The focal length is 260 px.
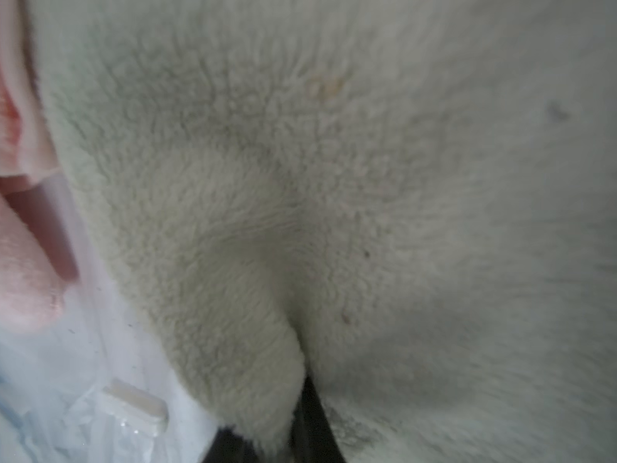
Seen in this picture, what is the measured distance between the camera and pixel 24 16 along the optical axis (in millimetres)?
51

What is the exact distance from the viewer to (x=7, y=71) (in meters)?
0.053

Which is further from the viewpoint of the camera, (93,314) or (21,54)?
(93,314)

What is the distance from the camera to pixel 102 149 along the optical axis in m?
0.058

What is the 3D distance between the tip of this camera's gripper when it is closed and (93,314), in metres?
0.100

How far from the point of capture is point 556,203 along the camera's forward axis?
61 millimetres

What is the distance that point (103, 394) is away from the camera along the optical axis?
125mm

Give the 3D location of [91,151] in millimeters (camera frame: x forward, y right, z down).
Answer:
(58, -53, -18)

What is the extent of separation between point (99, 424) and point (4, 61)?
17.4 cm

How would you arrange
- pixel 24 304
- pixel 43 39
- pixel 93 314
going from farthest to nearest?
pixel 93 314 > pixel 24 304 > pixel 43 39

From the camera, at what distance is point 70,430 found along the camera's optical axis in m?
0.143

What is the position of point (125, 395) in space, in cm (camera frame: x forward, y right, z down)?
(12.3, -9.5, 7.9)

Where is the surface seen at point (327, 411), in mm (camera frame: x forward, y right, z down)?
(71, 5, 45)

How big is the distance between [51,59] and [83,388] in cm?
15.6

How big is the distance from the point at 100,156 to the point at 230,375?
6.2 centimetres

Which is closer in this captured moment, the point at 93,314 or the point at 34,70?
the point at 34,70

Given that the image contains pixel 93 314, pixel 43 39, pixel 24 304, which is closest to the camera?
pixel 43 39

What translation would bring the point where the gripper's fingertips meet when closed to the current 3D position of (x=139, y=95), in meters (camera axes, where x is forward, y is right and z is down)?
(-0.039, -0.027, -0.080)

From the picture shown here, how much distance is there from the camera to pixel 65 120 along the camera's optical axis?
56mm

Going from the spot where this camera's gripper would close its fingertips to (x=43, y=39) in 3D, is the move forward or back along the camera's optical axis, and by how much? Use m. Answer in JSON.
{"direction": "back", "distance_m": 0.042}

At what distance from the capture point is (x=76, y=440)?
0.144m

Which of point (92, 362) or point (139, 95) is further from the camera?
point (92, 362)

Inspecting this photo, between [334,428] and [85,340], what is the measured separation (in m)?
0.138

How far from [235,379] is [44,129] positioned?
0.081 meters

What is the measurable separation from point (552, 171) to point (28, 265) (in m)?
0.158

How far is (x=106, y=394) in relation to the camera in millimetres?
125
